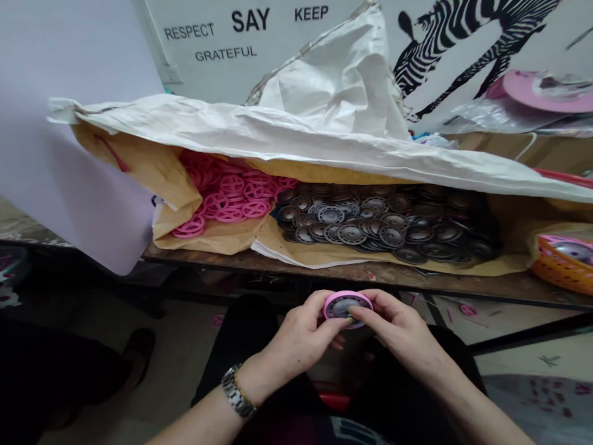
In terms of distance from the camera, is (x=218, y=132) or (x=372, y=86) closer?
(x=218, y=132)

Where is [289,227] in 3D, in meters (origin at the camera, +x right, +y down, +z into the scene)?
(-0.017, 0.016, 0.463)

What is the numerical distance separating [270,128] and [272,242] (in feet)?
0.772

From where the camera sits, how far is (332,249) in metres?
0.399

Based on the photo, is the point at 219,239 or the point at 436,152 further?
the point at 219,239

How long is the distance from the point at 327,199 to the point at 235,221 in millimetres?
233

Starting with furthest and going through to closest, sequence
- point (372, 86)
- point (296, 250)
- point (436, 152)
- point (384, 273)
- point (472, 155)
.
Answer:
point (372, 86) > point (296, 250) > point (384, 273) > point (472, 155) > point (436, 152)

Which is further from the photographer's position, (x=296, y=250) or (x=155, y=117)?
(x=296, y=250)

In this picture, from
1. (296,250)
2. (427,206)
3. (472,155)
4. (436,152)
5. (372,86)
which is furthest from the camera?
(372,86)

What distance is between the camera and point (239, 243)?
0.379m

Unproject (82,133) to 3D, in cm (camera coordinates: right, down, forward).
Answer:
(-30.4, -16.7, 26.4)

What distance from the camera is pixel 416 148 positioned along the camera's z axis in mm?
243

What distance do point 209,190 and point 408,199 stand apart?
0.513m

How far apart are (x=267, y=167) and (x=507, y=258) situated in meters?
0.500

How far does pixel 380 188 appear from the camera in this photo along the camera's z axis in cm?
47.8

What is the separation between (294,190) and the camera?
542 mm

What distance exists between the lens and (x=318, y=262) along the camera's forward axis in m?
0.362

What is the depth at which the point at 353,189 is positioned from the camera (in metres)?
0.505

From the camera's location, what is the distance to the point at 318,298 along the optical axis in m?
0.257

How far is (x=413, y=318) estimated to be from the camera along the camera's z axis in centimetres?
23.1

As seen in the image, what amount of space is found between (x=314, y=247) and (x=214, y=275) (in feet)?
2.720

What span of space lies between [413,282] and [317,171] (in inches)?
12.17

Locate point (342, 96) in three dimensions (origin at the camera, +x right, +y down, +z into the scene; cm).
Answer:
(12.6, -46.3, 56.2)
